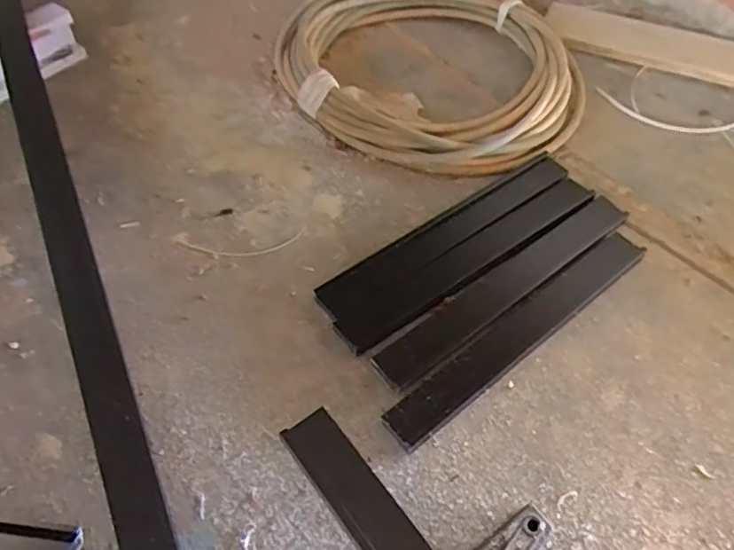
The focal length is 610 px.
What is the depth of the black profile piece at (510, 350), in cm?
68.2
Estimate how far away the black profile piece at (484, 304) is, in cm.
71.2
